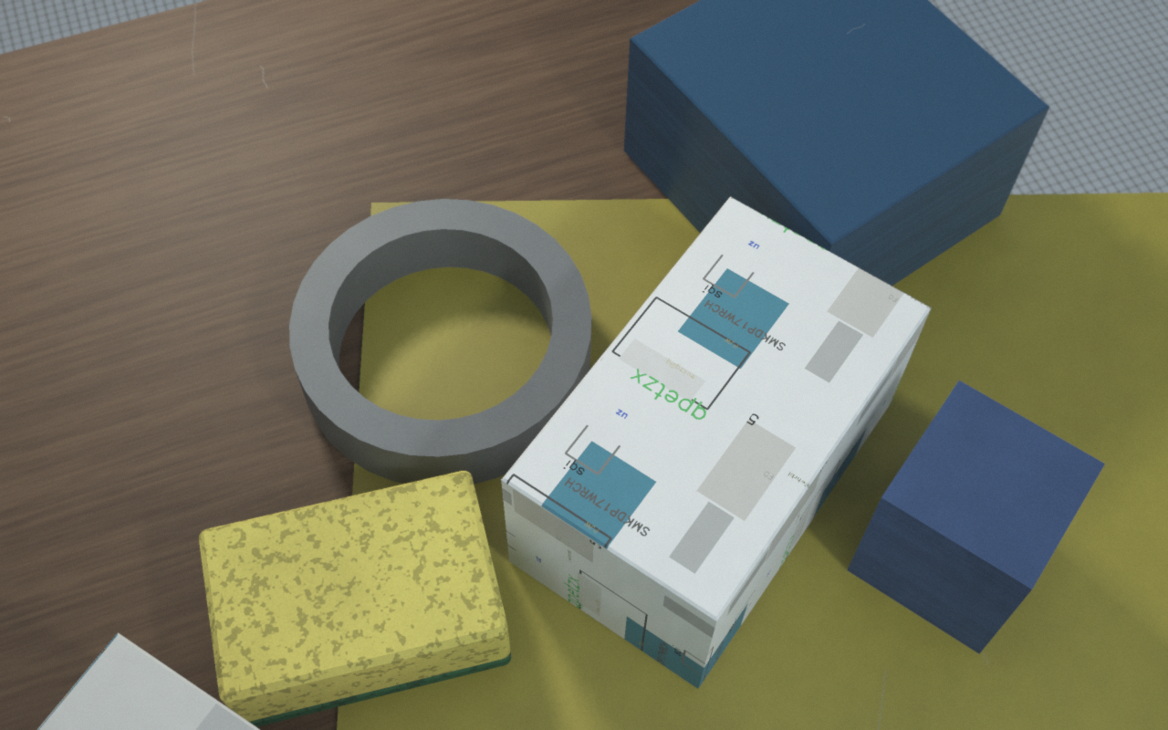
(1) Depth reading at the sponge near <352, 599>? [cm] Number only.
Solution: 41.2
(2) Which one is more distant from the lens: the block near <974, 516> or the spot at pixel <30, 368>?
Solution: spot at pixel <30, 368>
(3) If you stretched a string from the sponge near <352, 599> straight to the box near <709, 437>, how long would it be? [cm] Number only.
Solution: 11.6
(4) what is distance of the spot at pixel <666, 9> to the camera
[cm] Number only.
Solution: 57.6
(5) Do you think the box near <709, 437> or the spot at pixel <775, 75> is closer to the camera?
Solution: box near <709, 437>
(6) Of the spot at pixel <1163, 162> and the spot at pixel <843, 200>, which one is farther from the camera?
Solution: spot at pixel <1163, 162>
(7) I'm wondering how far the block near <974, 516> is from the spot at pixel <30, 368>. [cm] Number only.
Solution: 32.3
